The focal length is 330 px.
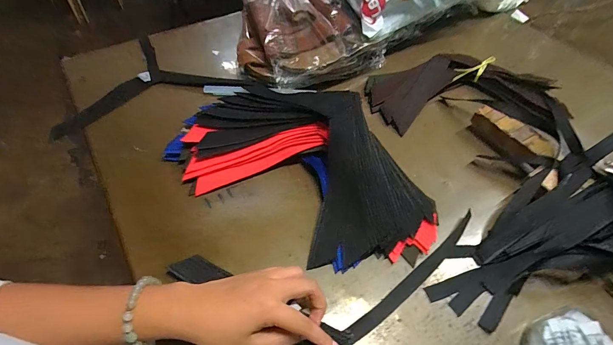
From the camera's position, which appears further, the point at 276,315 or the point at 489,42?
the point at 489,42

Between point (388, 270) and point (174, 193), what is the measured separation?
278 millimetres

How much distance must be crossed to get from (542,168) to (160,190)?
0.483 metres

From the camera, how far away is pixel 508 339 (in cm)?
33.3

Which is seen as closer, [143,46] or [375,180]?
[375,180]

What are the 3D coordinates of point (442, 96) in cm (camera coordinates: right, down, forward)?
(22.7, -12.6, 55.6)

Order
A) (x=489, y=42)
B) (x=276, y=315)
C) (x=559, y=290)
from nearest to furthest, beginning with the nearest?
(x=276, y=315)
(x=559, y=290)
(x=489, y=42)

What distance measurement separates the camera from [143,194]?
429 mm

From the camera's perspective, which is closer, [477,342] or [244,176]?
[477,342]

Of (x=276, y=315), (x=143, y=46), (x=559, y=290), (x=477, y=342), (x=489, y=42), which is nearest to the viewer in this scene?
(x=276, y=315)

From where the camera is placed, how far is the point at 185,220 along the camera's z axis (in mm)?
405

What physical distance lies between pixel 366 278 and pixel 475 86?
0.399 m

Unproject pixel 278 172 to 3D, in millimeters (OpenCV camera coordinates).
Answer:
(-37, 0, 445)

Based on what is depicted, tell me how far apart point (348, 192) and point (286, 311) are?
0.165m

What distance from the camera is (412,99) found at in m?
0.542

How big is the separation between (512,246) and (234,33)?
58.8cm

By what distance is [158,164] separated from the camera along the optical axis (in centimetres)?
45.5

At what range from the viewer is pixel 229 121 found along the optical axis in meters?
0.471

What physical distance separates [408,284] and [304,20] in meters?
0.442

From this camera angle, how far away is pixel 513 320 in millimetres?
344

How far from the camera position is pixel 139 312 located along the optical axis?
11.56 inches

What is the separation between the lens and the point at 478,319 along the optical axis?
0.343m

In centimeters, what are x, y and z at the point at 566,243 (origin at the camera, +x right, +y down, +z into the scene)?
(27.6, 7.6, 35.5)
